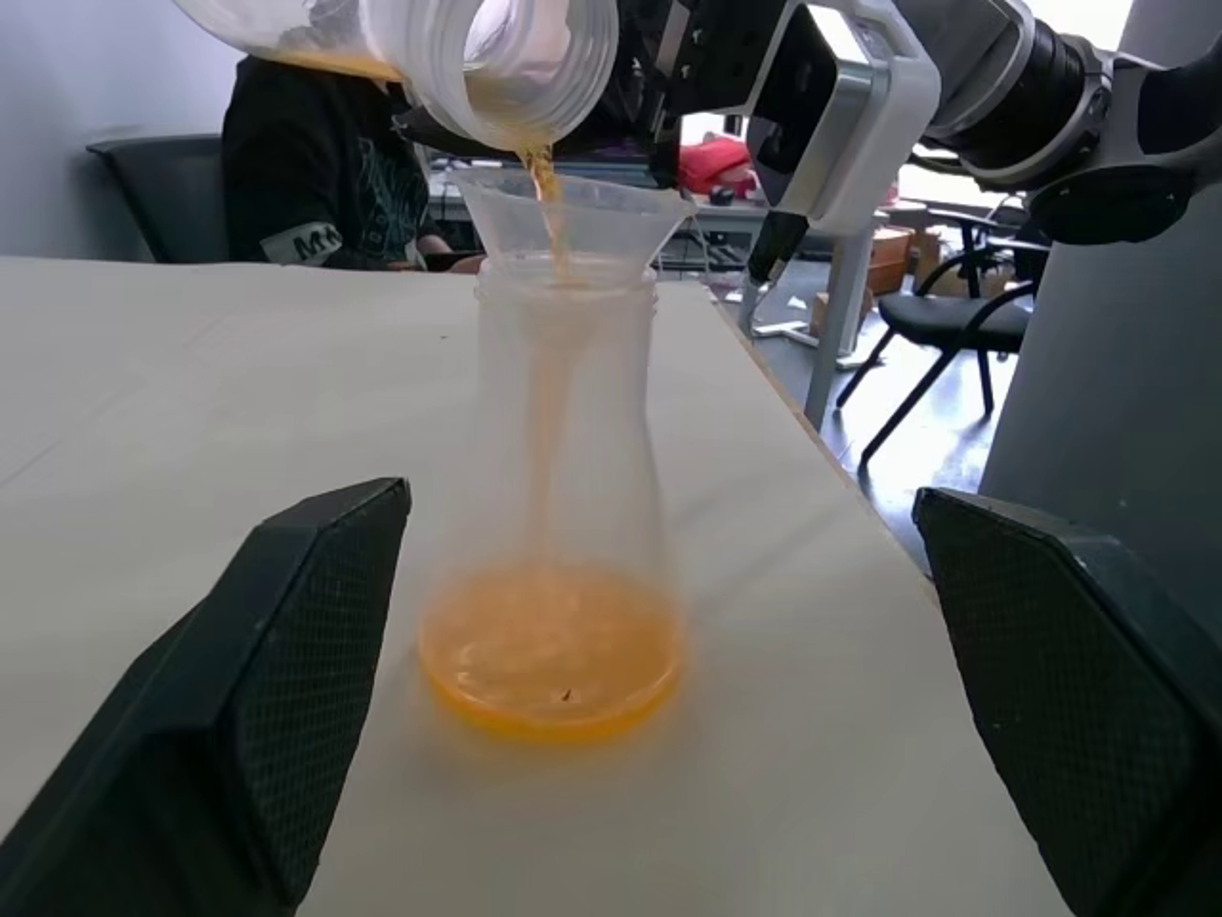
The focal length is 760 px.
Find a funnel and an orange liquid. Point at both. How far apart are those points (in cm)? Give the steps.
Funnel: pixel (631, 230), depth ≈ 16.5 cm
Orange liquid: pixel (554, 667), depth ≈ 23.1 cm
Difference in the image plane ≈ 11.6 cm
Depth difference = 23.1 − 16.5 = 6.6 cm
Distance = √(difference in the image plane² + depth difference²) = √(11.6² + 6.6²) = 13.3 cm
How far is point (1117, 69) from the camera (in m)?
0.301
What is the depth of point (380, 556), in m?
0.090
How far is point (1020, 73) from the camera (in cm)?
27.9
